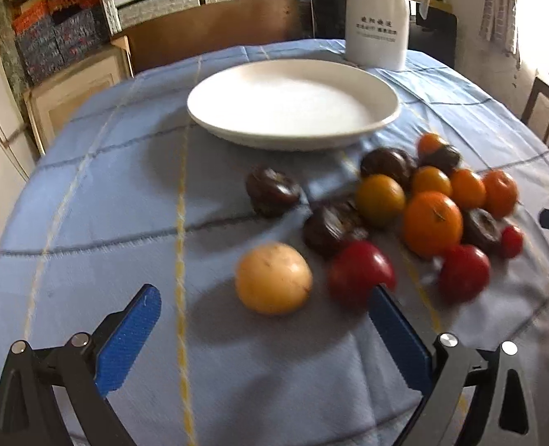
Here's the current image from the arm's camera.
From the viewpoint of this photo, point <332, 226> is 16.0 cm away.
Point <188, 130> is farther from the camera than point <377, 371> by 17.1 cm.
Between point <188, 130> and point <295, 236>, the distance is 20.3 cm.
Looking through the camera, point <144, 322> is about 9.0 cm away.
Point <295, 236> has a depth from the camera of 18.2 cm.
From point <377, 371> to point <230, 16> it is 128.6 cm.
